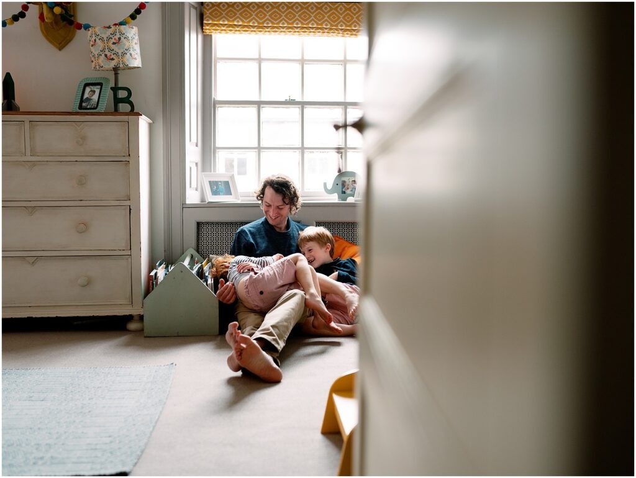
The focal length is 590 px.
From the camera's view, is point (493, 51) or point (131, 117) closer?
point (493, 51)

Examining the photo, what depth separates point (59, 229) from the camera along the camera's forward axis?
9.86ft

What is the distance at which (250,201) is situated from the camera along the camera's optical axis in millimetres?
3824

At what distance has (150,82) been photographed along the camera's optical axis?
3428 mm

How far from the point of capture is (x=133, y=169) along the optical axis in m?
3.03

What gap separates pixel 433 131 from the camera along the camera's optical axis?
49 cm

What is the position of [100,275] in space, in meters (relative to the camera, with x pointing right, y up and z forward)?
(-1.11, -0.19, 3.04)

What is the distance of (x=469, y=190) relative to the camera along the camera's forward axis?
1.31 ft

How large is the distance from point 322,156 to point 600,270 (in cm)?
374

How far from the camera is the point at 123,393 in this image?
205 cm

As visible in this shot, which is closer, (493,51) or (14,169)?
(493,51)

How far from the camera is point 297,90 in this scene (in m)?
3.91

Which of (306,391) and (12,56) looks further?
(12,56)

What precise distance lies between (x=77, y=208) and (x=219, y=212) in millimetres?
804

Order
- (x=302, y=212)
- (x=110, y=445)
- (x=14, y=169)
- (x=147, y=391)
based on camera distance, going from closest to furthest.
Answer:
(x=110, y=445) < (x=147, y=391) < (x=14, y=169) < (x=302, y=212)

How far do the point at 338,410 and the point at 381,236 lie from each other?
97 centimetres

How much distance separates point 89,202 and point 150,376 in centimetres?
116

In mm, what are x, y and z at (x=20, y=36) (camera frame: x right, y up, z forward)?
(-1664, 1130, 3316)

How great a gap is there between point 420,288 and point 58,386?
1.94 meters

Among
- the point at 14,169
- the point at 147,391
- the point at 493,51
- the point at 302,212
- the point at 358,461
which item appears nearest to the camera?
the point at 493,51

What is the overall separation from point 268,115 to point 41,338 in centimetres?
194

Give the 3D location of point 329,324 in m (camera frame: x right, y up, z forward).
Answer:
(0.05, -0.39, 2.73)

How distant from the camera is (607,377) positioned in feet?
0.85
